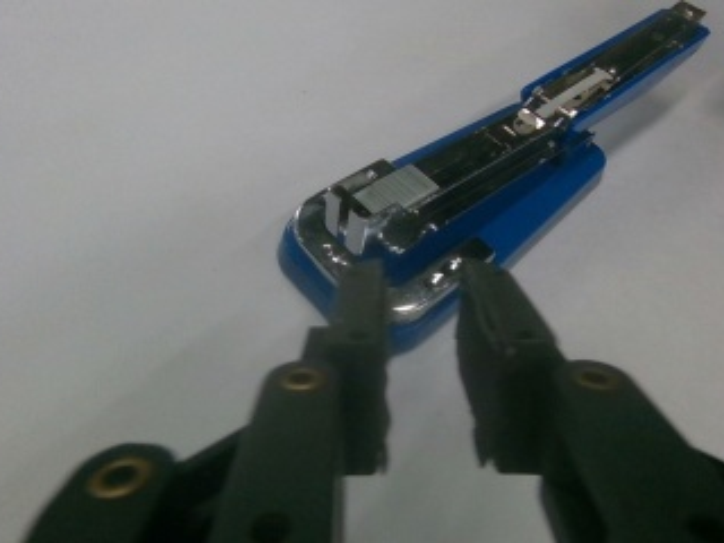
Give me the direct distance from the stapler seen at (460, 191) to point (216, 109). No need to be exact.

11 cm.

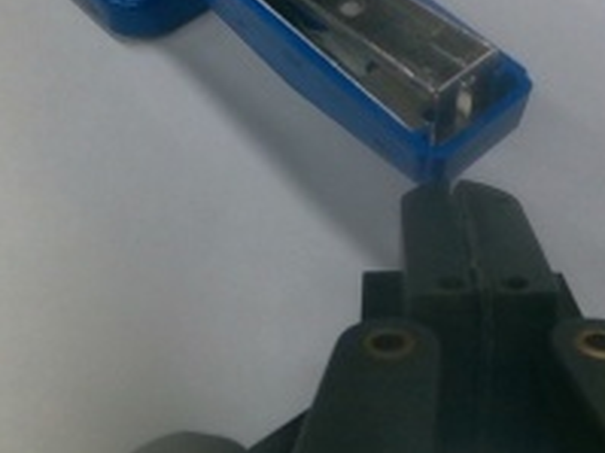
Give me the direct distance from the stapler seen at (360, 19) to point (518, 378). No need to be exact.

6 cm.

